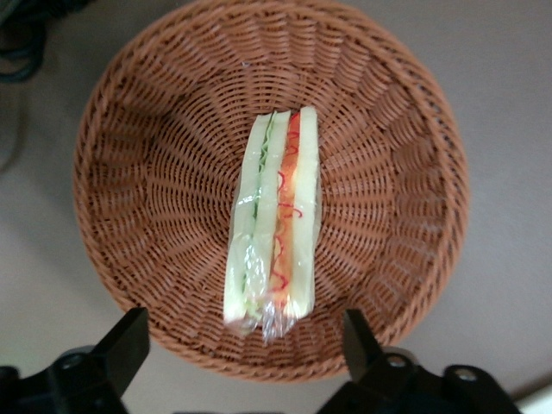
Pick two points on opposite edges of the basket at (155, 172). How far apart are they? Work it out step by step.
Actual size ≈ 28.8 cm
Edges: (73, 191), (467, 191)
Apparent size = 467 - 73 = 394 px
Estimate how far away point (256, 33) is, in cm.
23.4
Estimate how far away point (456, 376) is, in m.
0.10
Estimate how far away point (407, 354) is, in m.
0.11
